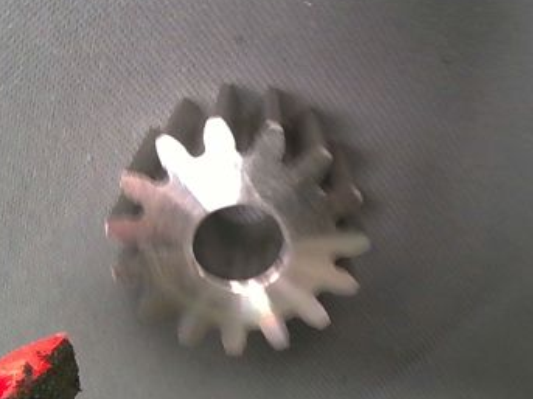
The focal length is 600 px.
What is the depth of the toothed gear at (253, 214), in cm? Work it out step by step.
Actual span ~ 4.5 cm
Edge pixels: (141, 292), (339, 156)
Apparent span = sqrt((339 - 141)**2 + (292 - 156)**2) = 240 px
Distance = focal length * actual span / apparent span = 600 * 4.5 / 240 = 11.2 cm
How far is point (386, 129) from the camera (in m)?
0.119
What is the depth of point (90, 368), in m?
0.135
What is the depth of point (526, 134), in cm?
12.1
